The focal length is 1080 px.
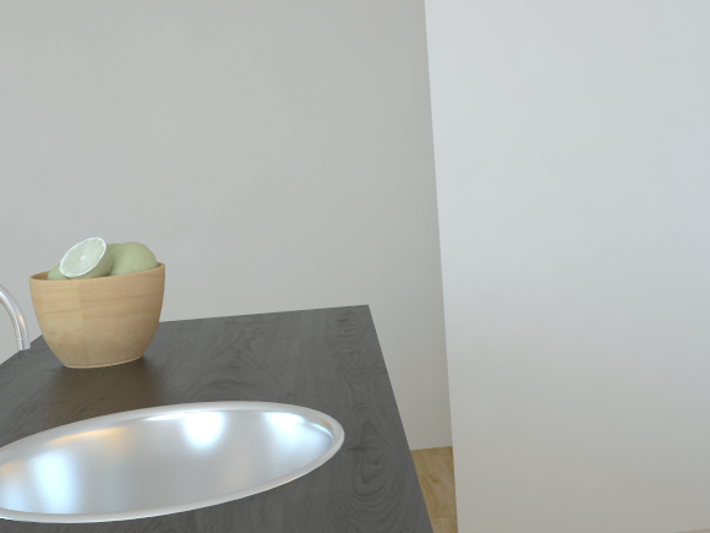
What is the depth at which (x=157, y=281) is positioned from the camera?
1.74m

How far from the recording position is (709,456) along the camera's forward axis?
3.09 metres

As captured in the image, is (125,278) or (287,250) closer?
(125,278)

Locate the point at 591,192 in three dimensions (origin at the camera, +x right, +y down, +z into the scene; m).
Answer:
(0.66, -0.20, 2.99)

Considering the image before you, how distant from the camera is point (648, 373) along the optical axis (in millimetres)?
3059

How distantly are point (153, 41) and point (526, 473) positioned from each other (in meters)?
2.24

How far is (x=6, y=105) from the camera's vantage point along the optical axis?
4240 mm

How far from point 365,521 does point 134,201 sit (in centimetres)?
347

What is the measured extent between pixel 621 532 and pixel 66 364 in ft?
6.25

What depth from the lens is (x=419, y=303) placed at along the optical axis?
439 cm

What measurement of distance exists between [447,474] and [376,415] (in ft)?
9.46

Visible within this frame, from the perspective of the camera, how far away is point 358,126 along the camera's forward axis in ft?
14.1

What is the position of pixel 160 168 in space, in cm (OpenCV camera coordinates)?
(-75, -38, 429)

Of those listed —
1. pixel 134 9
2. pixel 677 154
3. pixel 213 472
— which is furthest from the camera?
pixel 134 9

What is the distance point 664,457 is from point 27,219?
8.36ft

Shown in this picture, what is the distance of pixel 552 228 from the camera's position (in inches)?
118

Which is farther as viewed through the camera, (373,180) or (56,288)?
(373,180)

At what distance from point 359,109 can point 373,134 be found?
0.11 metres

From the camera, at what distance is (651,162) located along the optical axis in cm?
299

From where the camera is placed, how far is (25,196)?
4.29 meters

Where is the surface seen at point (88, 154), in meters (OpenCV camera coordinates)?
(-1.03, -0.44, 4.27)

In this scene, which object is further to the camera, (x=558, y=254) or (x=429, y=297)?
(x=429, y=297)

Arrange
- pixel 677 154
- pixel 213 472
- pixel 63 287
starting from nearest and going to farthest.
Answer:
pixel 213 472 → pixel 63 287 → pixel 677 154
